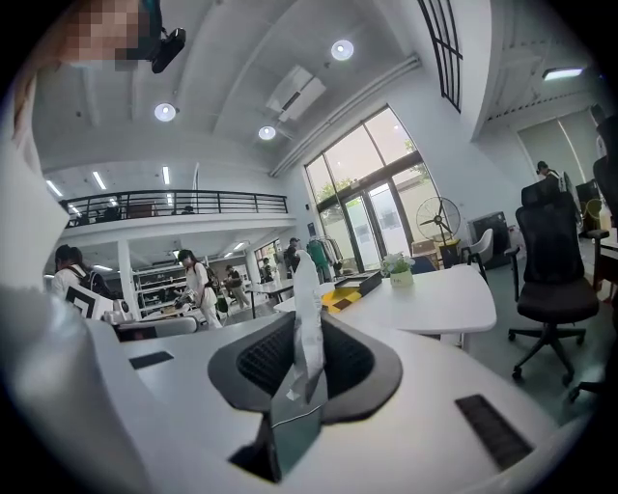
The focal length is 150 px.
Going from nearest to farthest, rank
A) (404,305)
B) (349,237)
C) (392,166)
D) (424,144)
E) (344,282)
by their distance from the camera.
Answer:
(404,305) < (344,282) < (424,144) < (392,166) < (349,237)

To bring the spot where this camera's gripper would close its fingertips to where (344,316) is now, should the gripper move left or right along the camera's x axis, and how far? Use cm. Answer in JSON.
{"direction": "right", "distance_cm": 15.1}

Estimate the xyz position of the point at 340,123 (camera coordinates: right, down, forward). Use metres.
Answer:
(0.913, -3.616, 3.650)

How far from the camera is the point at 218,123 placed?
3.568 m

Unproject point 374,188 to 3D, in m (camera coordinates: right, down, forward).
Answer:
(1.720, -1.454, 3.621)

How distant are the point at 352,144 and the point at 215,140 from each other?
4.774 metres

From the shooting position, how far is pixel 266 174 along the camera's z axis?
550.2cm

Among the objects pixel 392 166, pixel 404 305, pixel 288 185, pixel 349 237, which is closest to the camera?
pixel 404 305

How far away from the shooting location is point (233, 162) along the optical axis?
4.474 metres

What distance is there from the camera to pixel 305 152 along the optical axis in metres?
4.730

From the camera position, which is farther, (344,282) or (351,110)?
(351,110)

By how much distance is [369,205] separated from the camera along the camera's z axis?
12.398ft

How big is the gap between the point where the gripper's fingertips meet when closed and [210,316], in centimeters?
249.4

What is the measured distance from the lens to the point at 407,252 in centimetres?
322.2

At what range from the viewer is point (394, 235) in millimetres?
3421

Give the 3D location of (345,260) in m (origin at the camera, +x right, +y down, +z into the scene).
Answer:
(1.117, 0.554, 4.566)

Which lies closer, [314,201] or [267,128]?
[267,128]

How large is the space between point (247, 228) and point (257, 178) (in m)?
2.267

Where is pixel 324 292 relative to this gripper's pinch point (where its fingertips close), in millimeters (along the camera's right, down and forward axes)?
(118, 322, 950)

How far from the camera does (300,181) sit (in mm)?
5097

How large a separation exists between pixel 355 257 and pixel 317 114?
468.8cm

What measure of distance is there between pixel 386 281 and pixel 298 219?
4.712 meters

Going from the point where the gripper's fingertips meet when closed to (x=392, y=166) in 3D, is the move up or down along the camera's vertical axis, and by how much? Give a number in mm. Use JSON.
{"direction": "up", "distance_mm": 1961}

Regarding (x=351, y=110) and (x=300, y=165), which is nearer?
(x=351, y=110)

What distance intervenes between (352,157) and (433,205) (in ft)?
8.483

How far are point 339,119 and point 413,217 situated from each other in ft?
11.436

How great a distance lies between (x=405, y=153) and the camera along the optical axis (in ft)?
9.497
